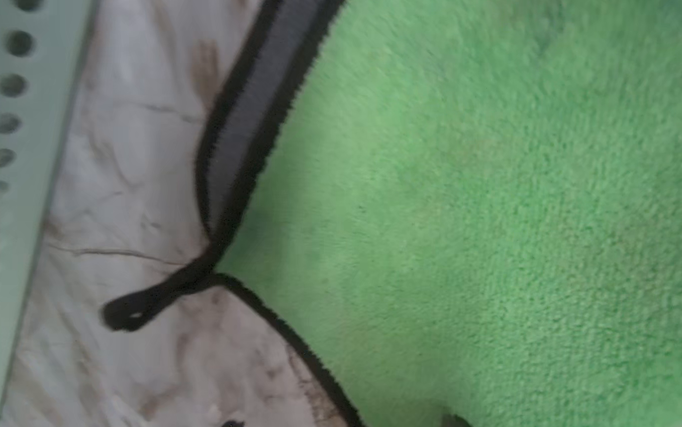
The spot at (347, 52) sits 3.9 inches from the camera.
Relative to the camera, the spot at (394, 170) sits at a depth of 4.0 inches.
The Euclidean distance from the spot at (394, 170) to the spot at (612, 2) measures 2.4 inches.
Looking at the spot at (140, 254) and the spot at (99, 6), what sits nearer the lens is the spot at (99, 6).
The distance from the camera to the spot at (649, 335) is 3.5 inches.
